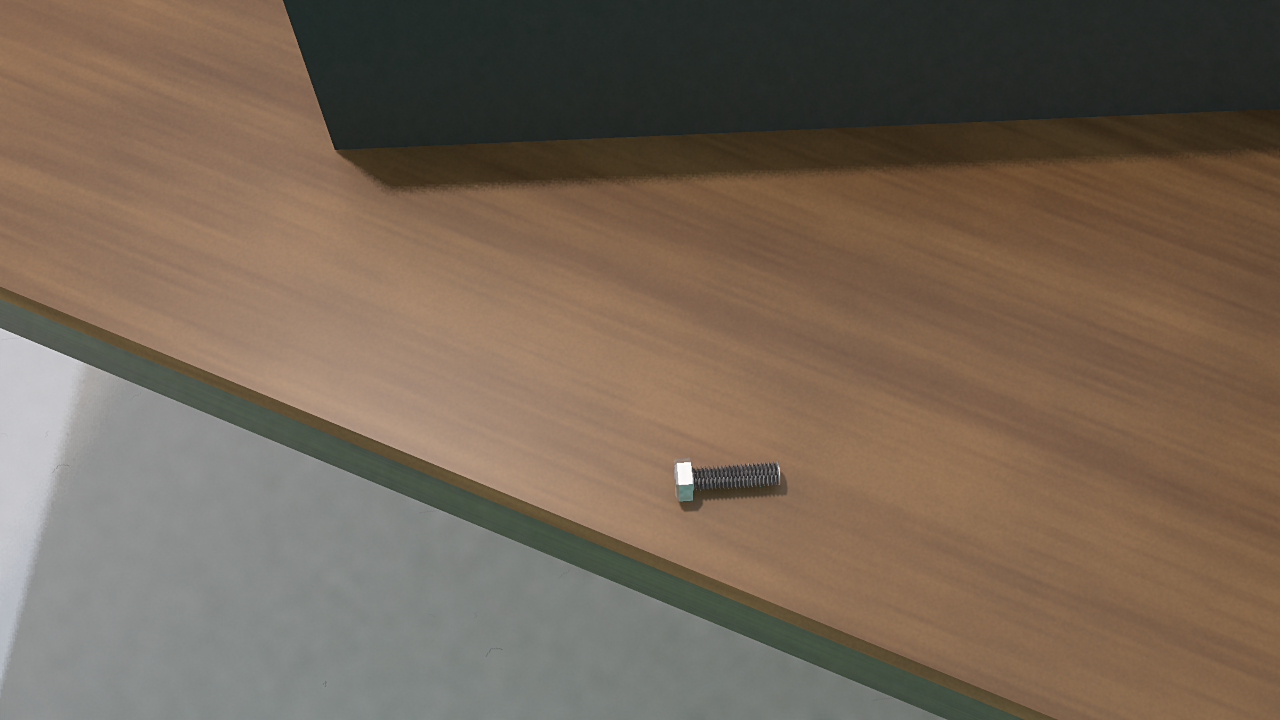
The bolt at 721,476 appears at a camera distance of 338 mm.
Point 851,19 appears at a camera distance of 331 mm.
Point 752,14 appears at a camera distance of 328 mm.
